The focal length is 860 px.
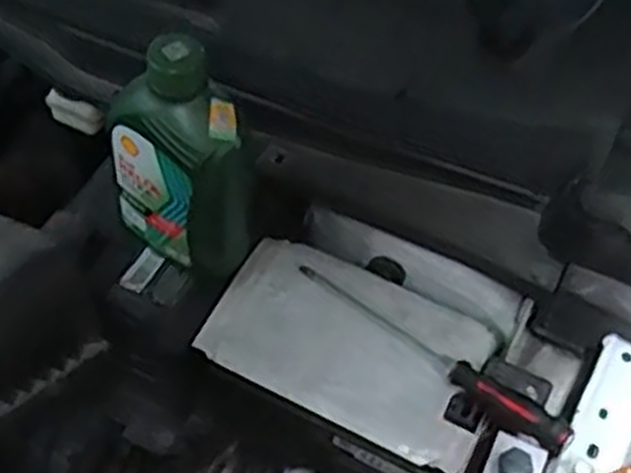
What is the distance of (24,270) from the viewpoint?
55.9 cm

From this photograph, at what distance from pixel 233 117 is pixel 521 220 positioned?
26.6 cm

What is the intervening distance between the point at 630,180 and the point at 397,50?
219 mm

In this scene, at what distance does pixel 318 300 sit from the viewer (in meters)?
0.722

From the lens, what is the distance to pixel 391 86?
75.9 centimetres

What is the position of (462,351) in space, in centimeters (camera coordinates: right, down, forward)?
(11.6, 9.2, 71.0)

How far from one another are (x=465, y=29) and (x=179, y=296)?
0.329 m

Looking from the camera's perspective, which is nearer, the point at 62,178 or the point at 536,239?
the point at 536,239

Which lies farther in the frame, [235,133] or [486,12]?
[486,12]

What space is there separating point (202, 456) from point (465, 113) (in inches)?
16.80

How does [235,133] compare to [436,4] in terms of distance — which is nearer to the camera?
[235,133]

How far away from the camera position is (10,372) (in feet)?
1.903

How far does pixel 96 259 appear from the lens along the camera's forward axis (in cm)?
73.4

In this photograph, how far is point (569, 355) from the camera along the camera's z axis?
2.407 feet

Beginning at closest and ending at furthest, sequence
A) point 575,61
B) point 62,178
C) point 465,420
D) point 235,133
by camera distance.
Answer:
point 235,133 < point 465,420 < point 575,61 < point 62,178

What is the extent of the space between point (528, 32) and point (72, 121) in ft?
1.403

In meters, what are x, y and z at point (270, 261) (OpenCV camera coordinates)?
(-0.039, 0.022, 0.738)

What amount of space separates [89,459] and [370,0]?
459 millimetres

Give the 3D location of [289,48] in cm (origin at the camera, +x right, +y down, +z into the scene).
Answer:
(-2.4, -16.6, 76.7)

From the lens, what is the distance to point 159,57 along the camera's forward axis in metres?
0.584

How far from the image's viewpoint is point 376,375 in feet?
2.271

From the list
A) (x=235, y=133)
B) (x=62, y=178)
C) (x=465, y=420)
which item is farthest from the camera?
(x=62, y=178)

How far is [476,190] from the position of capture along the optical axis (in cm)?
74.3
